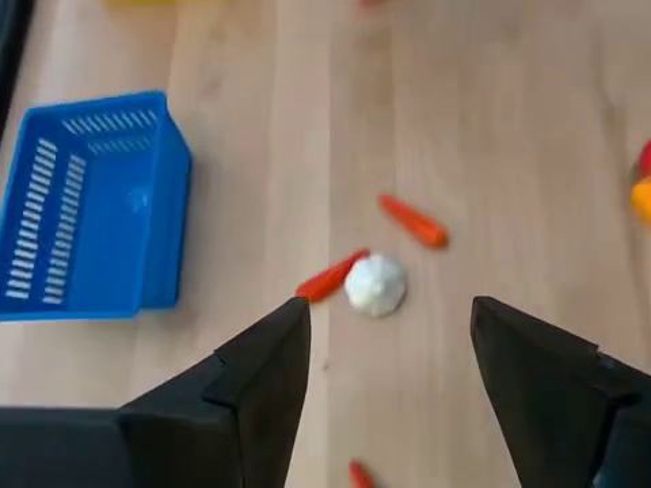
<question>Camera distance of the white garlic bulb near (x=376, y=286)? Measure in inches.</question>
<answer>10.1 inches</answer>
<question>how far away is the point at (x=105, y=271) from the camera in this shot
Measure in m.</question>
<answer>0.335 meters</answer>
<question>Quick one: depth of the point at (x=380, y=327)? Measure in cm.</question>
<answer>27.7 centimeters</answer>
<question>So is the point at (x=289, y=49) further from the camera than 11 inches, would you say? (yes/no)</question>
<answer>yes</answer>
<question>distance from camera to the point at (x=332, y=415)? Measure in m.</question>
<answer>0.269 meters</answer>
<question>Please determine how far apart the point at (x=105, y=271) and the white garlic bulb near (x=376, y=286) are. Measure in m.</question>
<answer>0.208 meters</answer>
